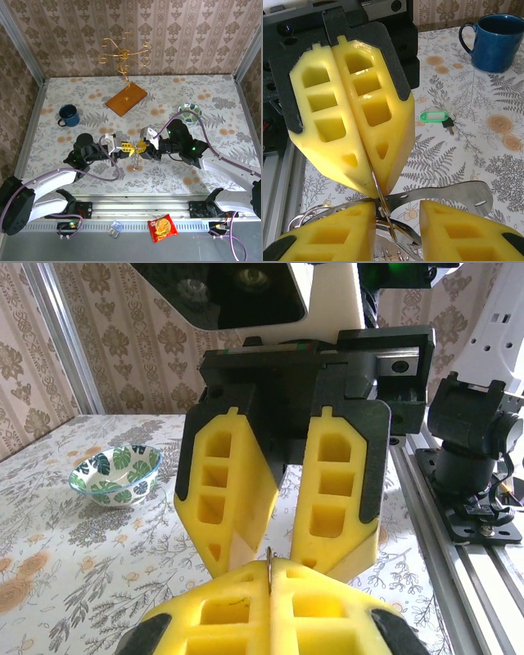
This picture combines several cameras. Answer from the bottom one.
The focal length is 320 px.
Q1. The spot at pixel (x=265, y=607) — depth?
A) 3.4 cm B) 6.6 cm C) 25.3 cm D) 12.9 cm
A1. B

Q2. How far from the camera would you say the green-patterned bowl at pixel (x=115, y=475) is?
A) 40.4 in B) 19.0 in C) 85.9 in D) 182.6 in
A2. B

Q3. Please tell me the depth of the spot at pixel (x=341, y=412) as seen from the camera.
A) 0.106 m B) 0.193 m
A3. A

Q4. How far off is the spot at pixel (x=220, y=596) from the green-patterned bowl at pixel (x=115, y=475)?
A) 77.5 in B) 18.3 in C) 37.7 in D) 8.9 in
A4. B

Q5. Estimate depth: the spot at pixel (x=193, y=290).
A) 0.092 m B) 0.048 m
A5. A

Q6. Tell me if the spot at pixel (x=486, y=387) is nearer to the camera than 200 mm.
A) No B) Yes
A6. A

